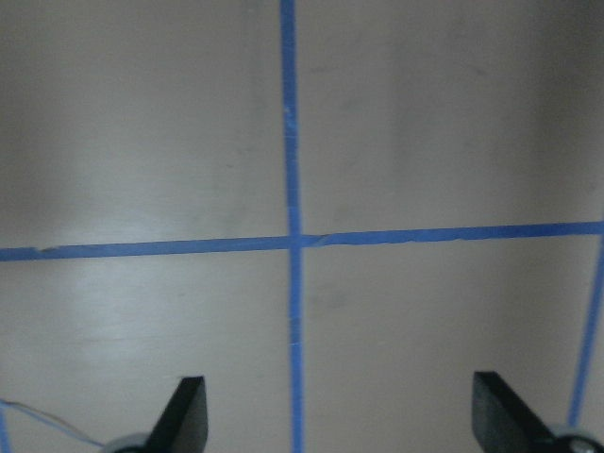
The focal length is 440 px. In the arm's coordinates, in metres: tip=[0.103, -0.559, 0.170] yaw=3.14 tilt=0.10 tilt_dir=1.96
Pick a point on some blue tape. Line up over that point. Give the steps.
Blue tape: pixel (590, 332)
Where the gripper would land: (312, 259)
Offset right in the picture ≈ 0.228 m
Offset up in the picture ≈ -0.072 m
Picture right, in the arm's axes = (cos(yaw), sin(yaw)) = (cos(3.14), sin(3.14)) = (-1.000, 0.002)
Picture up, in the arm's axes = (-sin(yaw), cos(yaw)) = (-0.002, -1.000)
Move = offset right × picture right + offset up × picture up = 0.228 × (-1.000, 0.002) + (-0.072) × (-0.002, -1.000) = (-0.228, 0.072) m
Target = tip + move = (0.103, -0.559) + (-0.228, 0.072) = (-0.125, -0.487) m
Length of the move = √((-0.228)² + 0.072²) = 0.239 m
Lined up before moving (within 0.02 m)? 0.239 ≥ 0.02, so no
